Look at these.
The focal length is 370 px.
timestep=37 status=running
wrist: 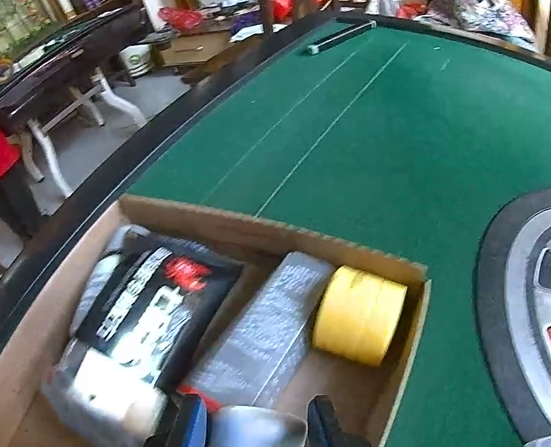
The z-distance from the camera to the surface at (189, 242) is 0.200 m.
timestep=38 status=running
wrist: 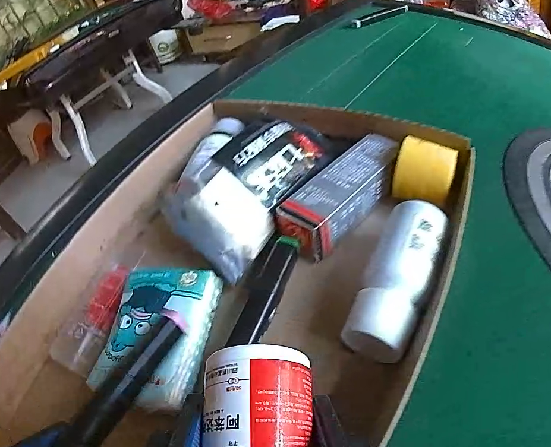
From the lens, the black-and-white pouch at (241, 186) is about 0.203 m away.
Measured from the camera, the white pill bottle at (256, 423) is 0.087 m away.
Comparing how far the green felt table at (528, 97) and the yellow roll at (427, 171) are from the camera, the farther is the green felt table.
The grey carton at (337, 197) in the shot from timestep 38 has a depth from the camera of 0.193 m.
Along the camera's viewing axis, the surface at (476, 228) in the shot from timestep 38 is 0.204 m out.
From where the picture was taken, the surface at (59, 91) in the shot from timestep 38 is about 1.274 m away.
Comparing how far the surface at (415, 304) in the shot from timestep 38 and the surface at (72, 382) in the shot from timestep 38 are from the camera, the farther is the surface at (72, 382) in the shot from timestep 38.
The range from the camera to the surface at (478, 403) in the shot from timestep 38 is 0.136 m.
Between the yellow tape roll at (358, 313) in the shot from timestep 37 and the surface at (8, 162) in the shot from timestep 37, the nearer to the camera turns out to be the yellow tape roll at (358, 313) in the shot from timestep 37.
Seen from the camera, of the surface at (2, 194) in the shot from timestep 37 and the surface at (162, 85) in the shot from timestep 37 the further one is the surface at (162, 85) in the shot from timestep 37.
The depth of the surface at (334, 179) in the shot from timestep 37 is 0.263 m.
